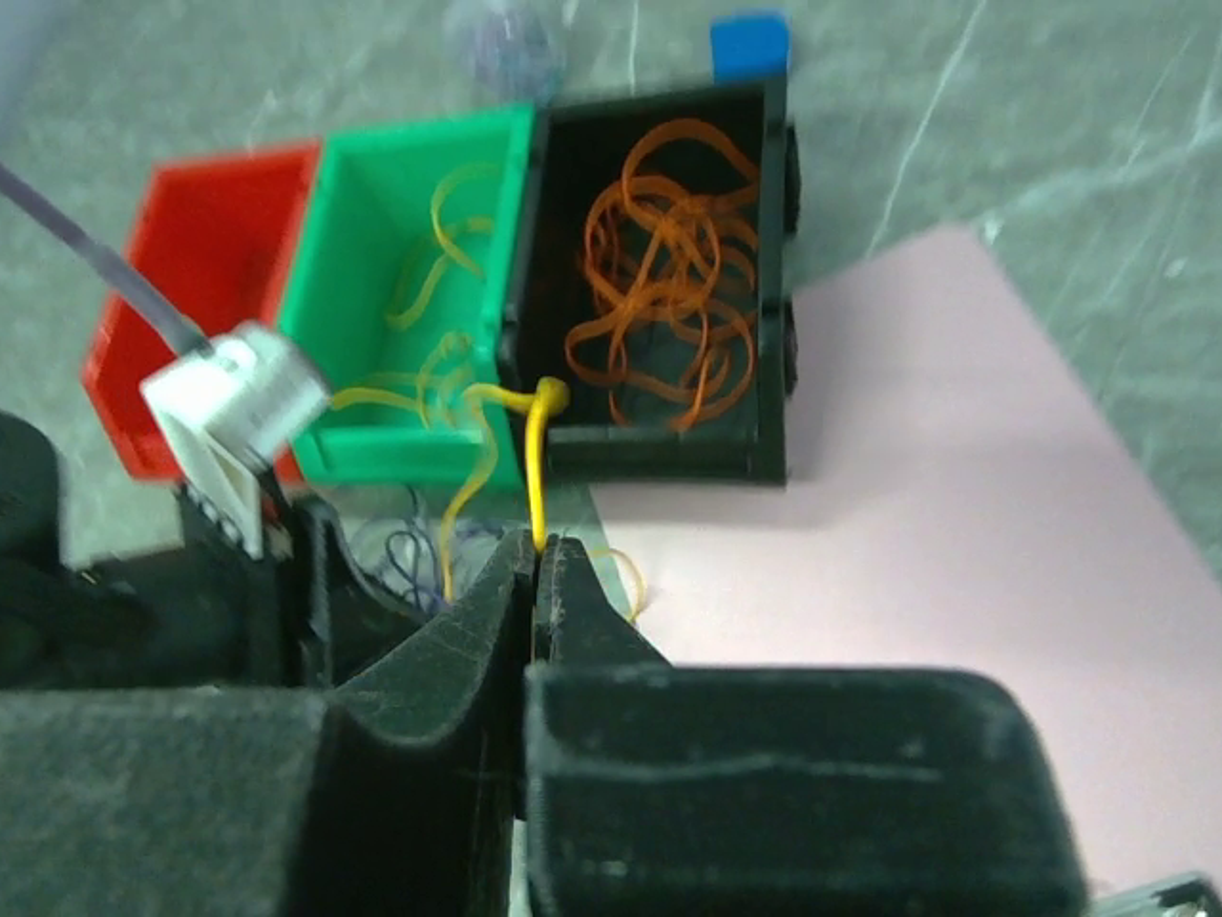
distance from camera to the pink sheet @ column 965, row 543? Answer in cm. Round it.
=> In this image, the depth of the pink sheet @ column 965, row 543 is roughly 35 cm.
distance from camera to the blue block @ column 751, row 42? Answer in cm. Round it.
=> In this image, the depth of the blue block @ column 751, row 42 is roughly 45 cm.
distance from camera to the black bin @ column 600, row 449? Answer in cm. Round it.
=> In this image, the depth of the black bin @ column 600, row 449 is roughly 37 cm.
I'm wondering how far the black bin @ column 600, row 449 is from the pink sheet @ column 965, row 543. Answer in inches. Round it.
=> Measured in 3D, the distance from the pink sheet @ column 965, row 543 to the black bin @ column 600, row 449 is 6 in.
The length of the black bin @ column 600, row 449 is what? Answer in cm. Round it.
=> In real life, the black bin @ column 600, row 449 is about 18 cm long.
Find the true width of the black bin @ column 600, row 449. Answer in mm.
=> Side to side, the width of the black bin @ column 600, row 449 is about 116 mm.
